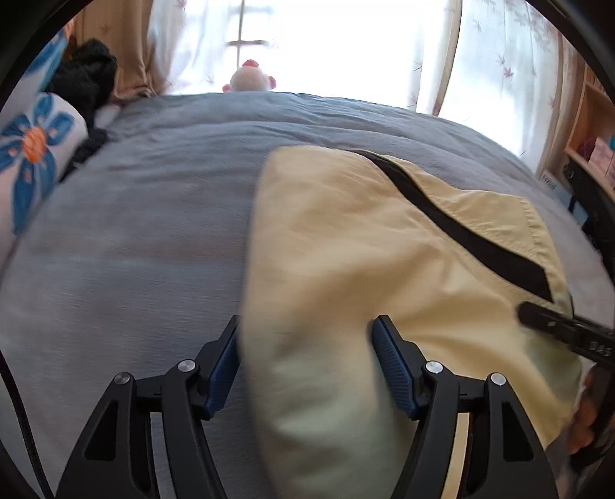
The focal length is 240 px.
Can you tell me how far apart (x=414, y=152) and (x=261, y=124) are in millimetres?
265

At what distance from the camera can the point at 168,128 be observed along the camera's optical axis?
0.346 metres

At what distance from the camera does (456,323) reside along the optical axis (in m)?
0.111

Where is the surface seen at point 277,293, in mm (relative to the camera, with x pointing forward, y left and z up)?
(97, 12, -14)

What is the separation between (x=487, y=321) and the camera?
0.111 metres

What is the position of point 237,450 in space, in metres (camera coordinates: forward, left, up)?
(0.090, 0.037, -0.100)

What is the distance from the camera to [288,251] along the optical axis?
0.364ft

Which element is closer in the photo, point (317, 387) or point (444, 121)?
point (317, 387)

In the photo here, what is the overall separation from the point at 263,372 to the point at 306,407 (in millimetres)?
22

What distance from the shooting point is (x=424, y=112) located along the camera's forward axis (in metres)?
0.721

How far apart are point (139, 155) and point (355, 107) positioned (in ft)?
1.777

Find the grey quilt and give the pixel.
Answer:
(135, 230)

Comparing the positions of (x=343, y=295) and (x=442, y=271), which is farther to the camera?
(x=442, y=271)

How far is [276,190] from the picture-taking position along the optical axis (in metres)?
0.139

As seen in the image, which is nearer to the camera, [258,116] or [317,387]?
[317,387]

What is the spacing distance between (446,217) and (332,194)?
4.06 inches

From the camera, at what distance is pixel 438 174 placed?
302 millimetres

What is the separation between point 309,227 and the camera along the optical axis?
12.0cm
